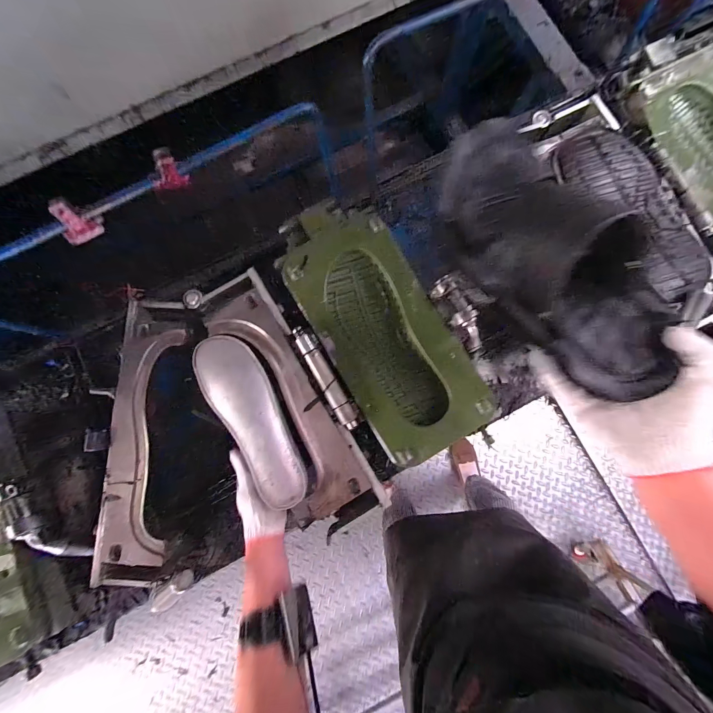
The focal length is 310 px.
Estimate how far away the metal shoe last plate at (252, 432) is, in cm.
42.0
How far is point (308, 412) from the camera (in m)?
0.42
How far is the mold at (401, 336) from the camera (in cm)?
45.6
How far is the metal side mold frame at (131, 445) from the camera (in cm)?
44.4
